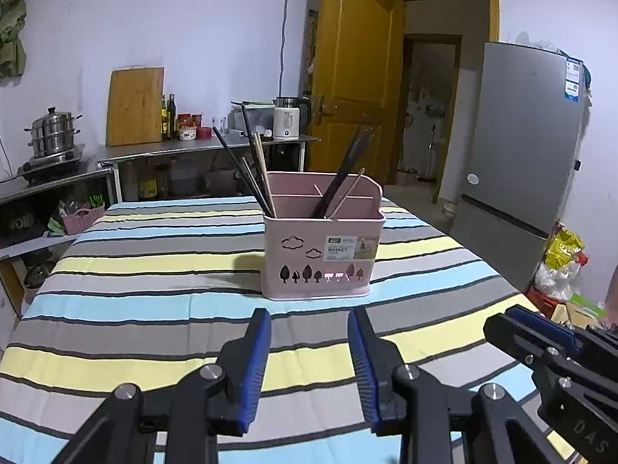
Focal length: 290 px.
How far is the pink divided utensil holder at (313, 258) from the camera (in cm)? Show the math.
Actual size ~ 13.8 cm
Opposite edges: (264, 234), (379, 240)
Size in pixels = sqrt((379 - 264)**2 + (240 - 234)**2) = 115 px
Distance from the camera = focal length * actual size / size in pixels = 290 * 13.8 / 115 = 34.8 cm
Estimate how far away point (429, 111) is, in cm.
369.3
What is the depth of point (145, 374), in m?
0.23
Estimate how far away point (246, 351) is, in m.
0.09
